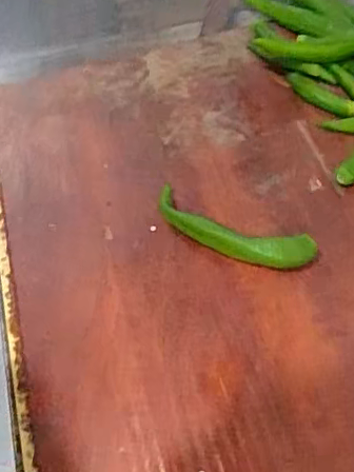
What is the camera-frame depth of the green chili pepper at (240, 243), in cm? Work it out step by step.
Opposite edges: (158, 203), (313, 260)
Physical span across the line of sight ≈ 12.4 cm
Span in pixels = √((313 − 158)² + (260 − 203)²) = 165 px
Focal length ≈ 590 px
Distance from the camera = focal length × physical span ÷ span in pixels = 590 × 12.4 ÷ 165 = 44.3 cm
